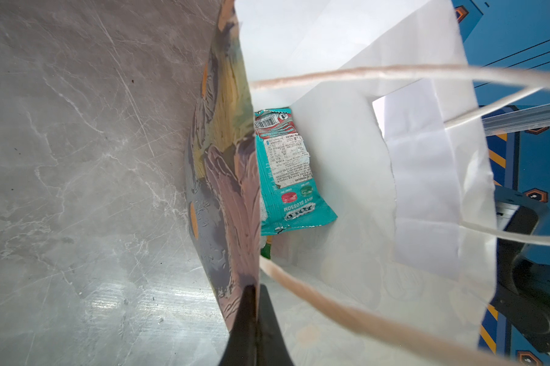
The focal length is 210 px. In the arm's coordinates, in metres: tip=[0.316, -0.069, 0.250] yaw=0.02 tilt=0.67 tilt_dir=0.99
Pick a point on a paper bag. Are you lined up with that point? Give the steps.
Paper bag: pixel (223, 177)
Where the gripper would land if lowered vertically: (194, 226)
Gap right in the picture ≈ -0.012 m, ignoring height (the point only appears right of the landing spot because of the viewpoint)
Gap up in the picture ≈ 0.052 m
Picture right, in the arm's axes = (cos(yaw), sin(yaw)) = (cos(0.02), sin(0.02)) = (1.000, 0.020)
Picture up, in the arm's axes = (-sin(yaw), cos(yaw)) = (-0.020, 1.000)
Move = gap right × picture right + gap up × picture up = -0.012 × (1.000, 0.020) + 0.052 × (-0.020, 1.000) = (-0.013, 0.052) m
Target = tip + move = (0.316, -0.069) + (-0.013, 0.052) = (0.303, -0.017) m
Distance to move = √((-0.013)² + 0.052²) = 0.054 m
Lined up (within 0.02 m)? 0.054 ≥ 0.02, so no
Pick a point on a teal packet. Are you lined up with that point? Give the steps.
Teal packet: pixel (287, 177)
Where the gripper would land if lowered vertically: (194, 226)
Gap right in the picture ≈ 0.099 m
Gap up in the picture ≈ 0.064 m
Picture right, in the arm's axes = (cos(yaw), sin(yaw)) = (cos(0.02), sin(0.02)) = (1.000, 0.020)
Picture up, in the arm's axes = (-sin(yaw), cos(yaw)) = (-0.020, 1.000)
Move = gap right × picture right + gap up × picture up = 0.099 × (1.000, 0.020) + 0.064 × (-0.020, 1.000) = (0.098, 0.066) m
Target = tip + move = (0.316, -0.069) + (0.098, 0.066) = (0.414, -0.003) m
Distance to move = √(0.098² + 0.066²) = 0.118 m
Lined up (within 0.02 m)? 0.118 ≥ 0.02, so no
